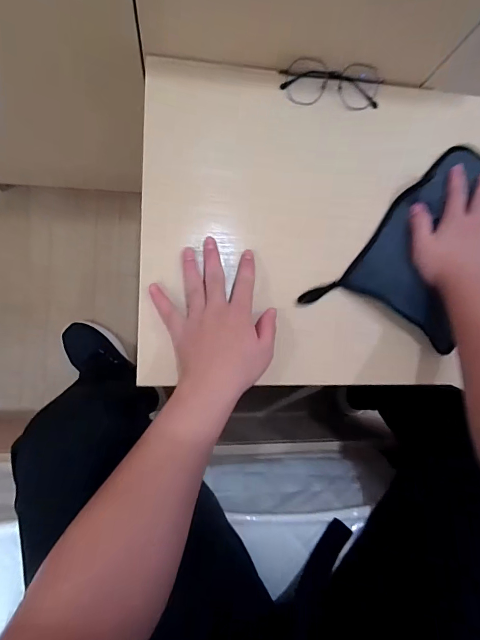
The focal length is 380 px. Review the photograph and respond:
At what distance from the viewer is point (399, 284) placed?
0.479m

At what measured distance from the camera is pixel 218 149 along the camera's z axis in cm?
49.9

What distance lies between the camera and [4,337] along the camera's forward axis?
0.905 m

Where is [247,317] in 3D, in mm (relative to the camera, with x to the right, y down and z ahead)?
(9, -3, 412)

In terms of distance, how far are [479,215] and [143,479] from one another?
49.8 cm

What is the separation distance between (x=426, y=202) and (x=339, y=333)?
20.6 centimetres

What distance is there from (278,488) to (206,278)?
33.5cm

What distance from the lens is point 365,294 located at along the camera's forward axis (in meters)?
0.474

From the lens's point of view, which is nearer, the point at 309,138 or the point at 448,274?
the point at 448,274

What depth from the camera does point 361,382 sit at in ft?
1.592

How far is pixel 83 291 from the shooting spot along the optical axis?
938 millimetres

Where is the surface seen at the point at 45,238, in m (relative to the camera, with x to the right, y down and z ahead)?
(-0.475, -0.199, 0.915)

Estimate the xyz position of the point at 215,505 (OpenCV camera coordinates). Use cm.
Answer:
(-3.1, 23.0, 46.4)

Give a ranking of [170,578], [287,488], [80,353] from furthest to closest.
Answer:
[80,353] > [287,488] > [170,578]

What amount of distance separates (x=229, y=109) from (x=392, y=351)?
379 millimetres

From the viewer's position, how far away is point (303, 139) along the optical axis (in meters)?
0.500

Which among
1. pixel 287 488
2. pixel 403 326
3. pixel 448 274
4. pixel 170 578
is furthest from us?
pixel 287 488

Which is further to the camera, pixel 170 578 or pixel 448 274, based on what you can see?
pixel 448 274

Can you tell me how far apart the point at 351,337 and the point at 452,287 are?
12.6 centimetres

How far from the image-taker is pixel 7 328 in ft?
2.967

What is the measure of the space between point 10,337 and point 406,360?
2.869 feet

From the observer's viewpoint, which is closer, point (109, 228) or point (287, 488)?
point (287, 488)

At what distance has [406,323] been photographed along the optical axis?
477 millimetres
